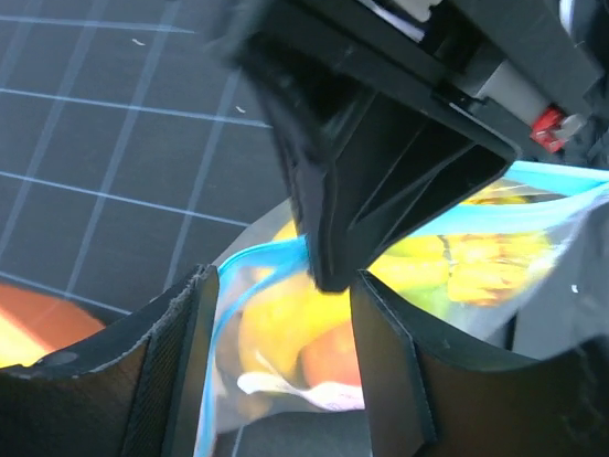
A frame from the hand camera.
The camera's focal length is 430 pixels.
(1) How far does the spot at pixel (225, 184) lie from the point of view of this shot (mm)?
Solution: 425 mm.
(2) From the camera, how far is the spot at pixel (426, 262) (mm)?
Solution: 179 mm.
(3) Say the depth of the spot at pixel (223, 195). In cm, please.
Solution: 42.2 cm.
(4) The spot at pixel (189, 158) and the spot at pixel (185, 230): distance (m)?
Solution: 0.076 m.
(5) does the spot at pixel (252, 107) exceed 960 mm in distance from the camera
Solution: No.
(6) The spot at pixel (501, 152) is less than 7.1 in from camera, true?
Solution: Yes.
